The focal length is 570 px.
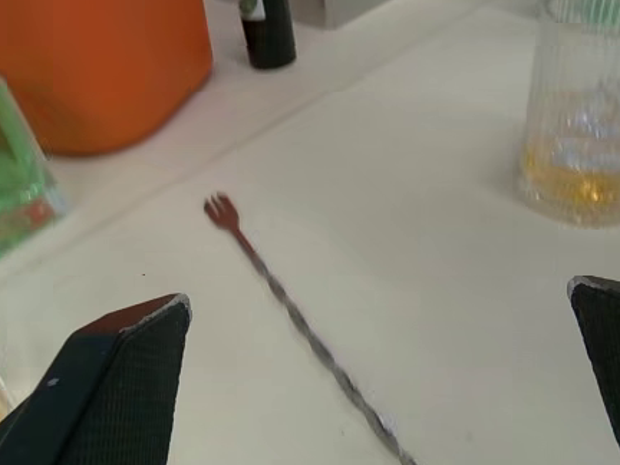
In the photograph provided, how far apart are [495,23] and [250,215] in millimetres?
279

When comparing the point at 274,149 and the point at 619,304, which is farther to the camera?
the point at 274,149

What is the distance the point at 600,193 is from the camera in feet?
0.843

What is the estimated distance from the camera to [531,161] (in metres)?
0.271

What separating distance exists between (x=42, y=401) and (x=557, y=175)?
24.9 centimetres

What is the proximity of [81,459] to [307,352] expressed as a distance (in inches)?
6.98

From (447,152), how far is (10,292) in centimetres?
24.9

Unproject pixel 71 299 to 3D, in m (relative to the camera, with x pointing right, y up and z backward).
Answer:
(-0.119, -0.033, -0.284)

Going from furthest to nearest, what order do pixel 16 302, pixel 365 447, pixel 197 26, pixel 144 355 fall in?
pixel 197 26
pixel 16 302
pixel 365 447
pixel 144 355

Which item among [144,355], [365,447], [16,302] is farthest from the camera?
[16,302]

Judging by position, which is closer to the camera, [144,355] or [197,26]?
[144,355]

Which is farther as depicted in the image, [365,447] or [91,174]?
[91,174]

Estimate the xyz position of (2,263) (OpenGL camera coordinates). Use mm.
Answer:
(-169, -17, -314)

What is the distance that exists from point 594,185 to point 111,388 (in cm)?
24.5

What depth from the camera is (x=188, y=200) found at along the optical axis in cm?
33.3

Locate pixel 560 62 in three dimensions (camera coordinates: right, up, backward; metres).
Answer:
(0.104, 0.070, -0.233)

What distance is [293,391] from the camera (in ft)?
0.727

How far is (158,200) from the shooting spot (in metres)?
0.338

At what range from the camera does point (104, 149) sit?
0.371 metres

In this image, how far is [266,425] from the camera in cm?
21.2

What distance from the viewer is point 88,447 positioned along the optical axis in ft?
0.206

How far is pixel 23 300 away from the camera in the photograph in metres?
0.289
